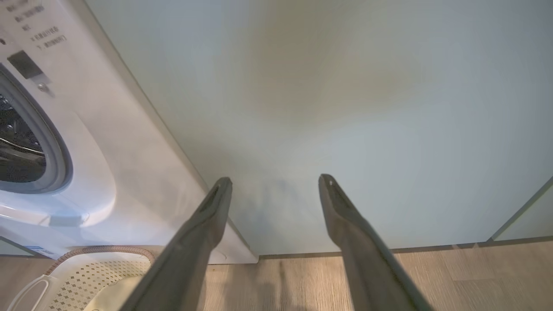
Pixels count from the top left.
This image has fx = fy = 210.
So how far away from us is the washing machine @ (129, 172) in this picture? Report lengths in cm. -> That's 24.8 cm.
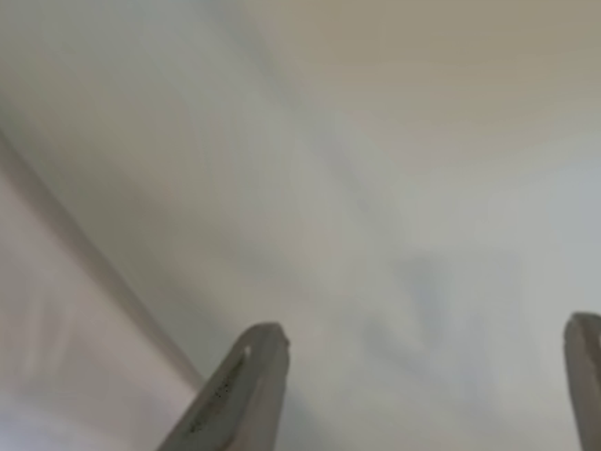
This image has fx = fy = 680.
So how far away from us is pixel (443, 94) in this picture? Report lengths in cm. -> That's 16.1 cm.
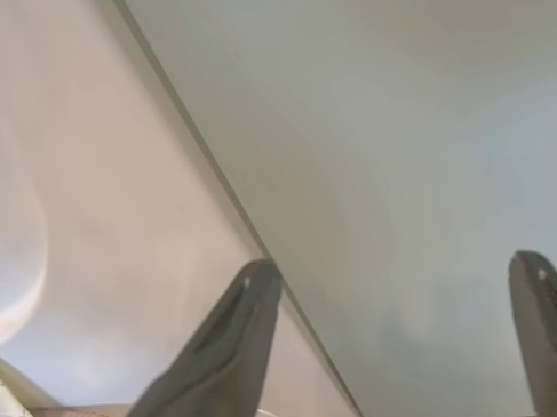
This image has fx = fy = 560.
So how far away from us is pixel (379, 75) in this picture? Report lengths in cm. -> That's 22.2 cm.
